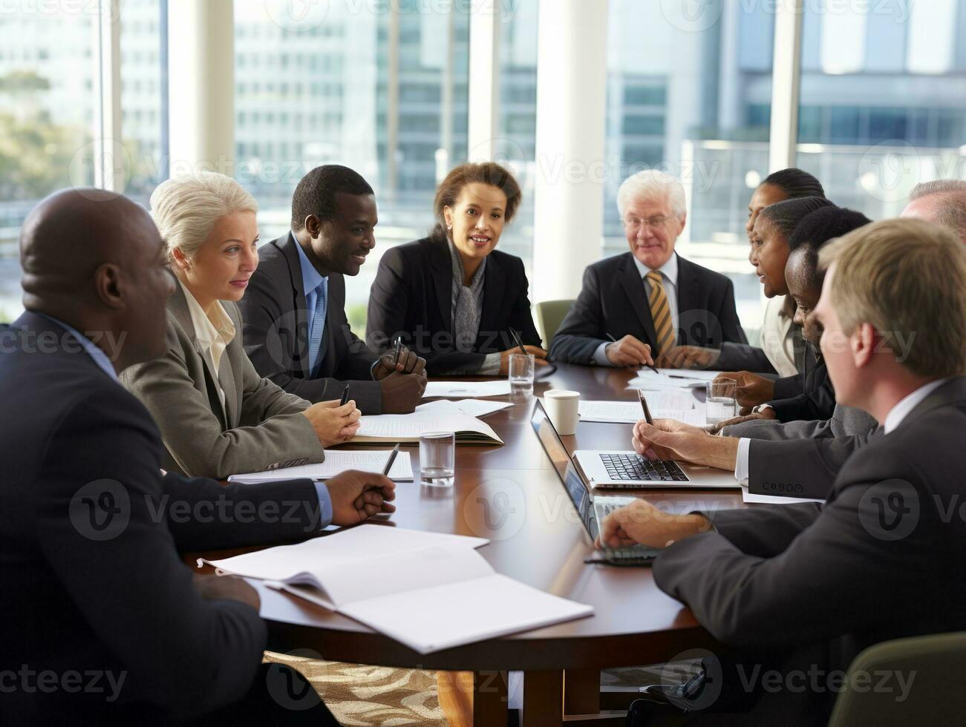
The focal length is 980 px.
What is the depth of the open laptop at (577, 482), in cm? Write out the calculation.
Edge pixels: (537, 397), (628, 566)
Actual span ≈ 38.7 cm
Span in pixels = √((628 − 537)² + (566 − 397)²) = 192 px
Distance = focal length × actual span ÷ span in pixels = 980 × 38.7 ÷ 192 = 197.5 cm
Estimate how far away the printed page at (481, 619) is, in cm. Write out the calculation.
Edge pixels: (339, 609), (592, 612)
Actual span ≈ 37.4 cm
Span in pixels = √((592 − 339)² + (612 − 609)²) = 253 px
Distance = focal length × actual span ÷ span in pixels = 980 × 37.4 ÷ 253 = 144.9 cm
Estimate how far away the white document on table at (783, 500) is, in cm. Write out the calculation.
Edge pixels: (741, 495), (824, 500)
Actual span ≈ 17.6 cm
Span in pixels = √((824 − 741)² + (500 − 495)²) = 83 px
Distance = focal length × actual span ÷ span in pixels = 980 × 17.6 ÷ 83 = 207.8 cm
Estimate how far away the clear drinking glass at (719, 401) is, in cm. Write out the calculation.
Edge pixels: (715, 378), (715, 425)
Actual span ≈ 13.5 cm
Span in pixels = 425 − 378 = 47 px
Distance = focal length × actual span ÷ span in pixels = 980 × 13.5 ÷ 47 = 281.5 cm
